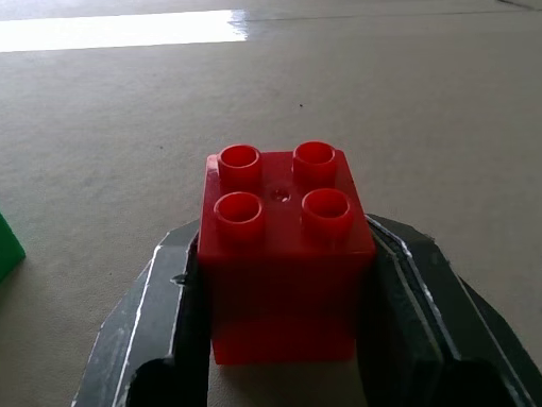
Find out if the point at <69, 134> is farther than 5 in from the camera Yes.
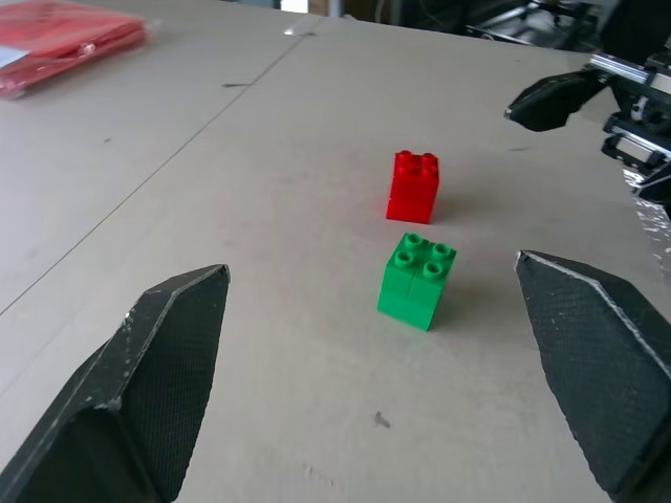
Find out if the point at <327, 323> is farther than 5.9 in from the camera Yes.
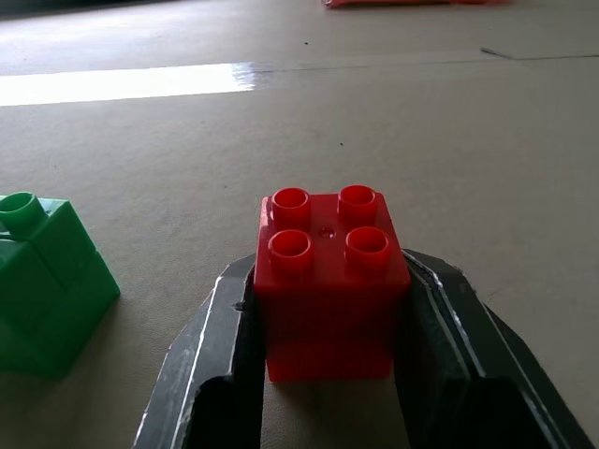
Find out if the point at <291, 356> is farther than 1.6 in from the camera Yes.
